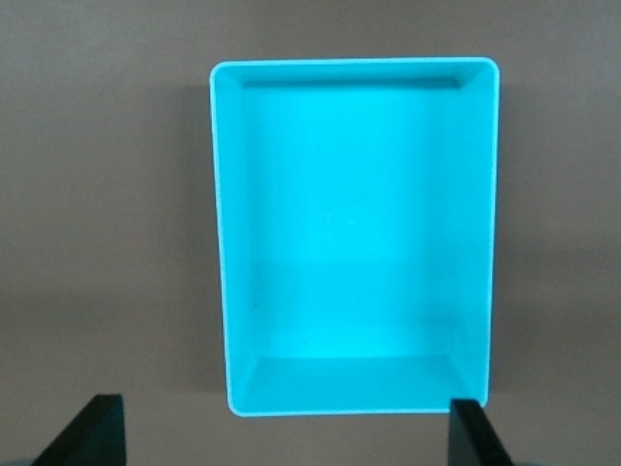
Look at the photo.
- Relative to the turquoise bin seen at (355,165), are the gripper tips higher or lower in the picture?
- Lower
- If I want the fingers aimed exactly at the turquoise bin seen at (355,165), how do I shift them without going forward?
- 0.042 meters to the right, 0.058 meters up
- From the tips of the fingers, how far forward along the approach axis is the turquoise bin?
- Approximately 0.409 meters
